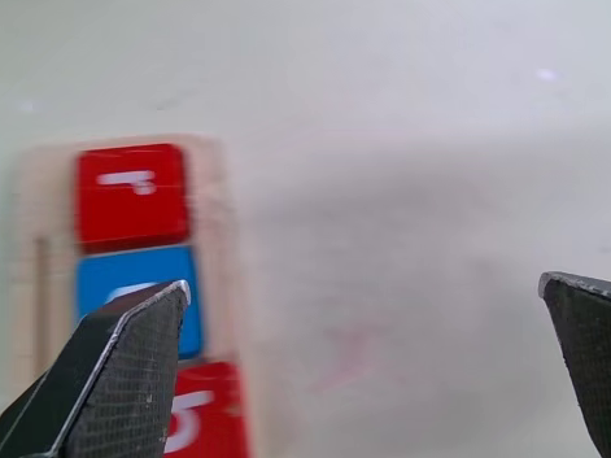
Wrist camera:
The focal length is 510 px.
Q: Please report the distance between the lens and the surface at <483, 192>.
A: It's about 160 millimeters away.
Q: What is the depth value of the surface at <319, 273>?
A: Maybe 149 millimeters.
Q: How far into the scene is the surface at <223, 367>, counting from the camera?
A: Its depth is about 134 millimeters.
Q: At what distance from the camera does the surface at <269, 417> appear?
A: 131 millimeters or so.
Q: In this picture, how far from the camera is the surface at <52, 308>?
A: Roughly 140 millimeters from the viewpoint.
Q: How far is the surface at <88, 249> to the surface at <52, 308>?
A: About 19 millimeters, straight-line.
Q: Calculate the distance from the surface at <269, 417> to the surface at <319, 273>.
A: Roughly 43 millimeters.
